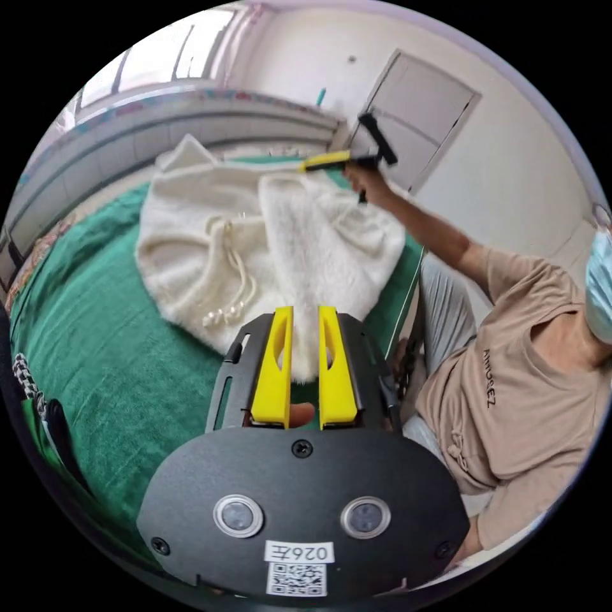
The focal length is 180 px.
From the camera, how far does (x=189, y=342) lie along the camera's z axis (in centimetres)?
23.8

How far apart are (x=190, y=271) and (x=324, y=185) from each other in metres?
0.568

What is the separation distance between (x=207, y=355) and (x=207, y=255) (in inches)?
7.25

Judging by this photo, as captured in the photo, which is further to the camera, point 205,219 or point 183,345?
point 205,219

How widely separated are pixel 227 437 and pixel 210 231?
15.21 inches

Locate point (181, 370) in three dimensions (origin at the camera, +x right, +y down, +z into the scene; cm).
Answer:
(-18.4, 8.5, 21.5)

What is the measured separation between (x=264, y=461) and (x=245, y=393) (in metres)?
0.032

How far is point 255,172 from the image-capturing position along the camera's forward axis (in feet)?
1.471

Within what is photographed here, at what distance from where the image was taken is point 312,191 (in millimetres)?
526

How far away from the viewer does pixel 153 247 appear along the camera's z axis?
258 millimetres

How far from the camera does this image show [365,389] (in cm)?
7.1

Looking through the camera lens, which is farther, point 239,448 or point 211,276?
point 211,276

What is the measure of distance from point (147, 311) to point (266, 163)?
734 mm

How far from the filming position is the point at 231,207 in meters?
0.378

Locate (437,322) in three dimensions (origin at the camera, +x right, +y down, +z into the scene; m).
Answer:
(0.409, 0.033, 0.479)

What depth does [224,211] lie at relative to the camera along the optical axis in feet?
1.204

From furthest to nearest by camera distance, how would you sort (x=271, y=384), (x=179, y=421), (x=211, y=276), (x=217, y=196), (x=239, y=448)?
(x=217, y=196), (x=211, y=276), (x=179, y=421), (x=271, y=384), (x=239, y=448)

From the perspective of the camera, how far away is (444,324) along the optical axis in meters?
0.461

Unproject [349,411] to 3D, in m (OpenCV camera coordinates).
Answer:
(0.016, 0.040, 0.064)

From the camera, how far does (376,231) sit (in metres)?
0.518

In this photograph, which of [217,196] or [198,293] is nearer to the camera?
[198,293]

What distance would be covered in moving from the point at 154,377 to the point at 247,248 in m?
0.273

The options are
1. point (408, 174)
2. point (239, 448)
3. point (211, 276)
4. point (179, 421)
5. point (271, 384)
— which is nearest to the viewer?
point (239, 448)
